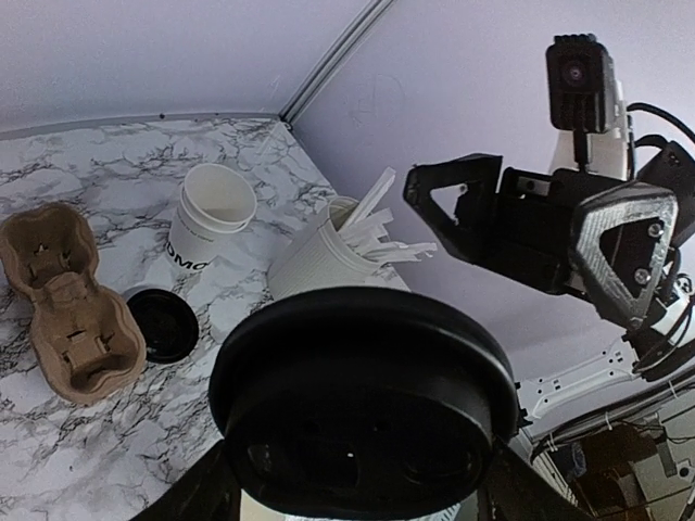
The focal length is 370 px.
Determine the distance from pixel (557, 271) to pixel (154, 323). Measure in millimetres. The distance is about 392mm.
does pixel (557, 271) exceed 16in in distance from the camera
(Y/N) N
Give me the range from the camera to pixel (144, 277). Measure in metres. Depth: 0.396m.
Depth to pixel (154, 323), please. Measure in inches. Somewhere near 14.6in.
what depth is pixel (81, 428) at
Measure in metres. Somewhere near 0.263m.
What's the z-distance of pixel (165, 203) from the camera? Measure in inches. 18.6in or so.
